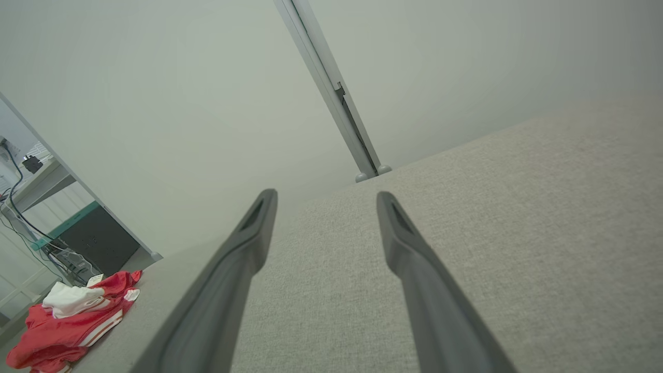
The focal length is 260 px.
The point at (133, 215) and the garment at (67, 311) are 667 mm apart.
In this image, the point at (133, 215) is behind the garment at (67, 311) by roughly 575 mm.
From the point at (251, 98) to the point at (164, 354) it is 700 mm.
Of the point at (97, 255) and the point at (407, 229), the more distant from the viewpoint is the point at (97, 255).
